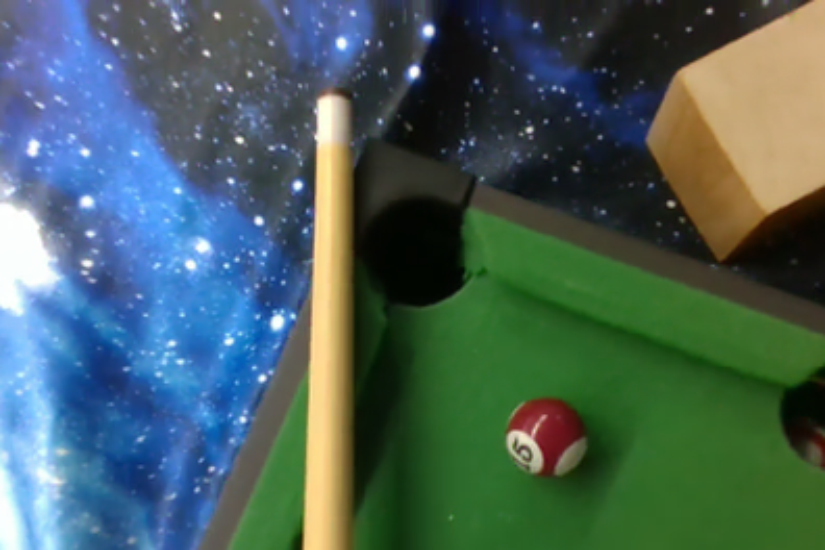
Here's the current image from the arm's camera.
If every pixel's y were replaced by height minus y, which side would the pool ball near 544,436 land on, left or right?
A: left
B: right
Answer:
B
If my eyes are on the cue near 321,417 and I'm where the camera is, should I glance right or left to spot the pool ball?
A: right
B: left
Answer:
A
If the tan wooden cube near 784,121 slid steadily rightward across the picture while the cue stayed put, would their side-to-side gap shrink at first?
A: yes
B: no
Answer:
B
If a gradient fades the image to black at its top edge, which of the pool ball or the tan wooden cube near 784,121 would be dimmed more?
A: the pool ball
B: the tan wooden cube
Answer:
B
